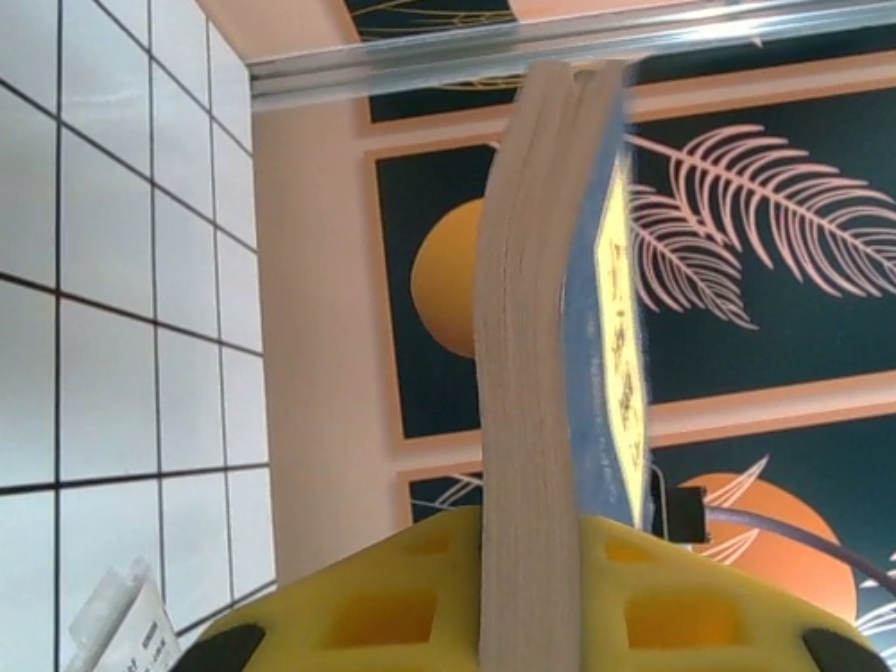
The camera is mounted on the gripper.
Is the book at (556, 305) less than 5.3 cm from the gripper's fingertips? Yes
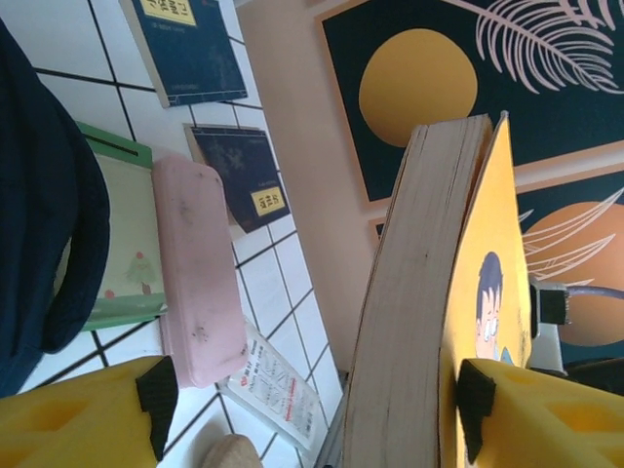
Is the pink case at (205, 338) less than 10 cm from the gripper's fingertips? No
